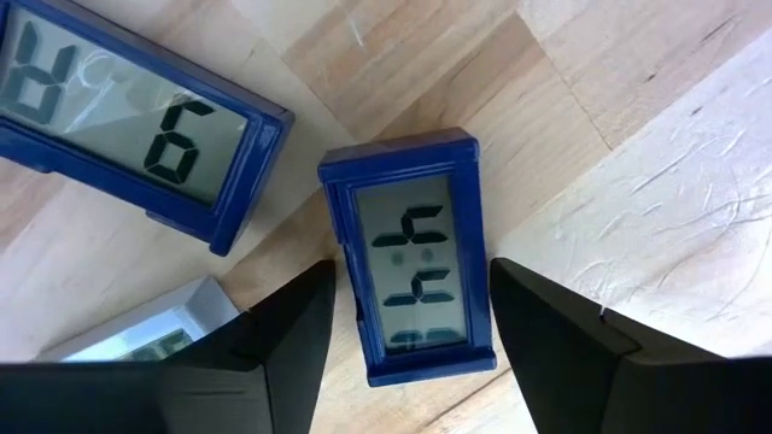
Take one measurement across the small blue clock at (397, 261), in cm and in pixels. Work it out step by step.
Actual span ≈ 3.4 cm
Endpoints: (347, 269), (484, 248)
Span in the image = √((484 − 347)² + (269 − 248)²) = 139 px
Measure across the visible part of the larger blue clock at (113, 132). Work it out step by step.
Actual span ≈ 3.4 cm
Endpoints: (90, 185), (154, 45)
Span in the image = √((154 − 90)² + (185 − 45)²) = 154 px
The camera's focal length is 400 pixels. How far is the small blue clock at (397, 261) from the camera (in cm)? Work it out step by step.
Depth = focal length × actual span / span in the image = 400 × 3.4 / 139 = 9.8 cm
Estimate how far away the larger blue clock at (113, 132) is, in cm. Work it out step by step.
Depth = focal length × actual span / span in the image = 400 × 3.4 / 154 = 8.8 cm
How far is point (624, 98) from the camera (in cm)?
9.9
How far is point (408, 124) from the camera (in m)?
0.100
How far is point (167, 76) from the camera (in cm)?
8.1
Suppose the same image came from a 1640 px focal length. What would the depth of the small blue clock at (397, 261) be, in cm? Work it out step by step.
Depth = focal length × actual span / span in the image = 1640 × 3.4 / 139 = 40.1 cm
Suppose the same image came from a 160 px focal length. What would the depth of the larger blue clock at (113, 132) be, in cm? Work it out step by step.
Depth = focal length × actual span / span in the image = 160 × 3.4 / 154 = 3.5 cm
